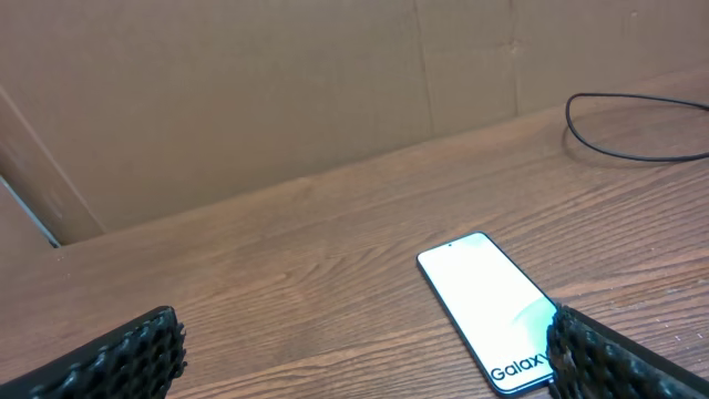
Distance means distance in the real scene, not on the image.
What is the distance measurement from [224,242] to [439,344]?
338 mm

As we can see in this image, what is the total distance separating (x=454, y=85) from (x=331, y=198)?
27.6 centimetres

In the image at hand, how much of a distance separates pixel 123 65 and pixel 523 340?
0.64 m

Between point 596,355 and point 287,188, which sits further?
point 287,188

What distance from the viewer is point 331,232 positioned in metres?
0.45

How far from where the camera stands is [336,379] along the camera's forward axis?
10.81 inches

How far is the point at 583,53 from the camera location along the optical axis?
0.58 meters

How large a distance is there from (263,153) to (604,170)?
1.636 ft

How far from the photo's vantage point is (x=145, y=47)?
53.6cm

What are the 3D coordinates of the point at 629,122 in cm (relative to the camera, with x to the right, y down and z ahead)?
(38.4, -10.9, 49.8)

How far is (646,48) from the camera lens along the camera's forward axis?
58.5 centimetres

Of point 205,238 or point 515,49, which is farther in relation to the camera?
point 515,49

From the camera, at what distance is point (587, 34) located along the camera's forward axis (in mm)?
567

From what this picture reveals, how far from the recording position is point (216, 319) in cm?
36.8

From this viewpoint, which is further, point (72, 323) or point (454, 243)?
point (72, 323)

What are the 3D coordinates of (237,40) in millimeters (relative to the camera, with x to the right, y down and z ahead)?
(-177, -240, 538)

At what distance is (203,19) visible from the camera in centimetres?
52.2

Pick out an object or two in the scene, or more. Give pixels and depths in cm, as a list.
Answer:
- brown cardboard wall (278, 90): 57.6 cm
